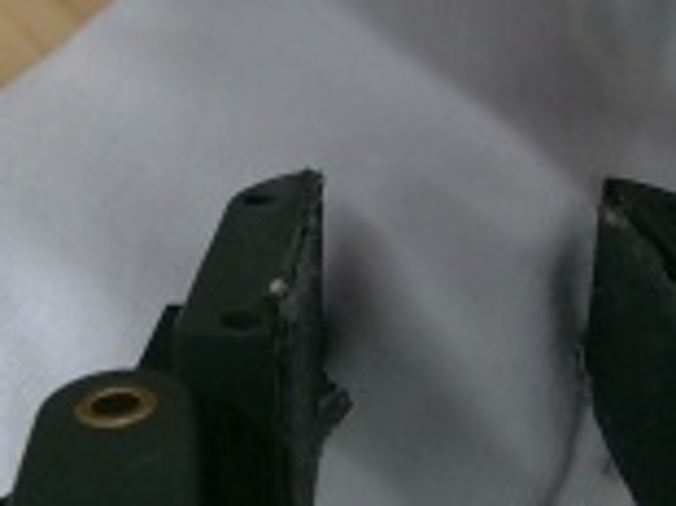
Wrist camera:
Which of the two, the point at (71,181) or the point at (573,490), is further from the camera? The point at (71,181) is further.
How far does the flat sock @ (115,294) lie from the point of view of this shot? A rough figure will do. Approximately 12cm.
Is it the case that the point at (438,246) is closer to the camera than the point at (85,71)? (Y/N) Y
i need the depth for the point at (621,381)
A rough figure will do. 8cm or so.
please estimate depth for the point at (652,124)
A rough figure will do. 11cm, roughly.
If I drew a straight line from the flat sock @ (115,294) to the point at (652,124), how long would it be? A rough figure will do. approx 7cm
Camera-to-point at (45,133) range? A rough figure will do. 13cm from the camera.
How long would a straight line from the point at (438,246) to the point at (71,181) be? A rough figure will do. It's about 5cm.
